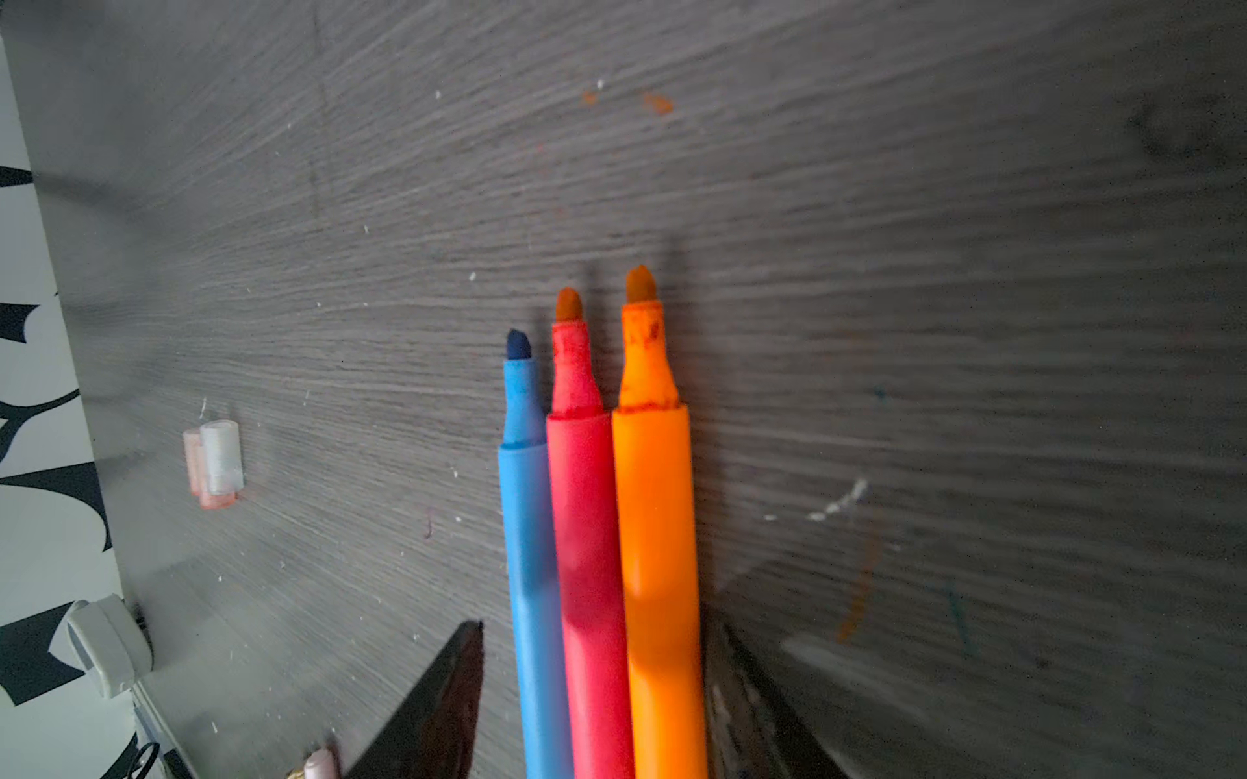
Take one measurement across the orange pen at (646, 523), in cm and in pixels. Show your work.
Physical size: about 1.5 cm
Edges: (619, 525), (693, 521)
Size in the image = sqrt((693 - 619)^2 + (525 - 521)^2) = 74 px
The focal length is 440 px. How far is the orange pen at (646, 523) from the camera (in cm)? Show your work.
Depth = focal length * physical size / size in the image = 440 * 1.5 / 74 = 8.9 cm
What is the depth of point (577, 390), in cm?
9.4
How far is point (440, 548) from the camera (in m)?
0.148
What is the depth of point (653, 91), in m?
0.086
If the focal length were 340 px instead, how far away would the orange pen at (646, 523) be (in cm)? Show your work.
Depth = focal length * physical size / size in the image = 340 * 1.5 / 74 = 6.9 cm
